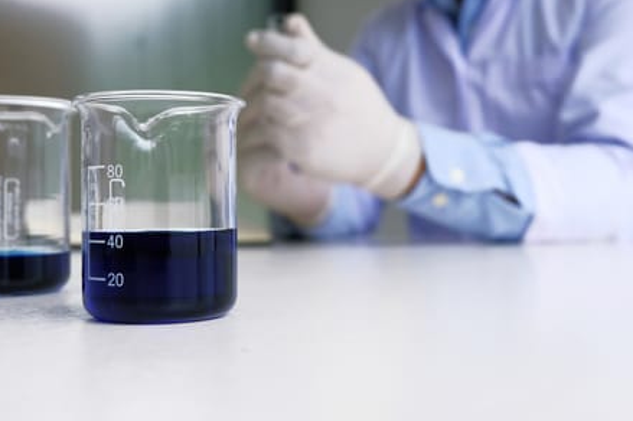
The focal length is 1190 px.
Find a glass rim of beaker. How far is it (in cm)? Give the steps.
Location: (159, 97)
Endpoints: (77, 95), (244, 101)
Size in the image = sqrt((244 - 77)**2 + (101 - 95)**2) = 167 px
Real size ~ 5.8 cm
Distance from the camera = focal length * real size / size in the image = 1190 * 5.8 / 167 = 41.3 cm
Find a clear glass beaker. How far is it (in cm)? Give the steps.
Location: (157, 204)
Endpoints: (157, 91), (157, 322)
Size in the image = 322 - 91 = 231 px
Real size ~ 7.9 cm
Distance from the camera = focal length * real size / size in the image = 1190 * 7.9 / 231 = 40.7 cm
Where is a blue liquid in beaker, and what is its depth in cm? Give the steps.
Location: (159, 274)
Endpoints: (82, 277), (235, 271)
Size in the image = sqrt((235 - 82)**2 + (277 - 271)**2) = 153 px
Real size ~ 5.1 cm
Distance from the camera = focal length * real size / size in the image = 1190 * 5.1 / 153 = 39.7 cm
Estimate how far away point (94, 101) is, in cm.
41.4
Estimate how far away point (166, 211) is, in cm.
40.7
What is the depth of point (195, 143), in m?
0.42
